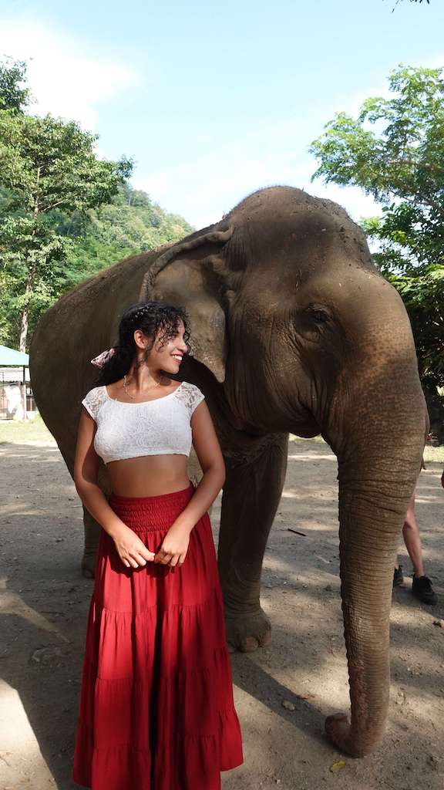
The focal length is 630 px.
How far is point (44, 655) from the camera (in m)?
3.674
